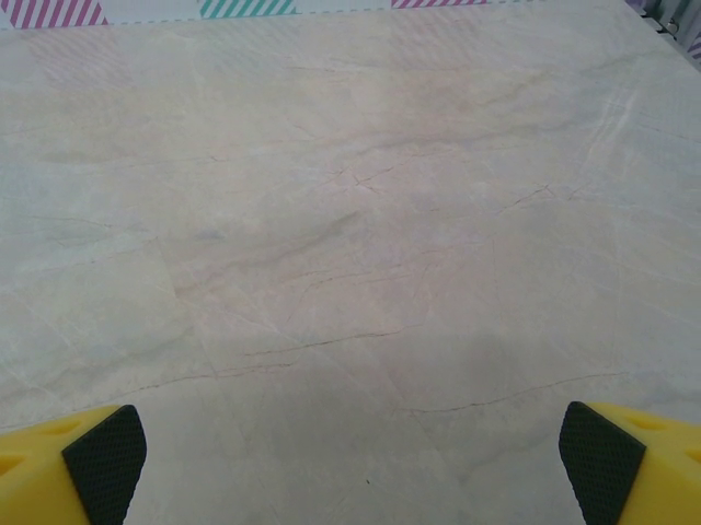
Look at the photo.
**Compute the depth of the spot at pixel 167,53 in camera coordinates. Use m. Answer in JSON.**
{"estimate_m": 0.334}

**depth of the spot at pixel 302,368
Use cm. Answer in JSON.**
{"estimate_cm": 17.0}

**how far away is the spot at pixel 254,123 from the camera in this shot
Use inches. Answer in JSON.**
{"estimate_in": 10.7}

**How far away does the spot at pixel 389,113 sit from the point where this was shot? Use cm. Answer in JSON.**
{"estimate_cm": 27.4}

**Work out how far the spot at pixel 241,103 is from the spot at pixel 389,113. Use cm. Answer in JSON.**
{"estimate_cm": 9.9}

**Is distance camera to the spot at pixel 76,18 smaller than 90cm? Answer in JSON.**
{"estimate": true}

